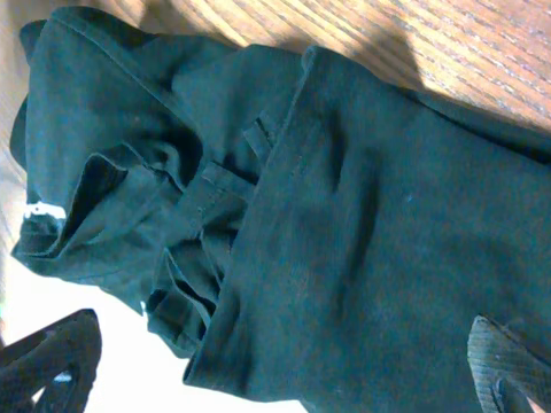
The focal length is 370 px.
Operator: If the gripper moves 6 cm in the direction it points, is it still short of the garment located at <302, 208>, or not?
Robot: Yes
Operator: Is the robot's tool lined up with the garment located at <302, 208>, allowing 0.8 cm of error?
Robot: No
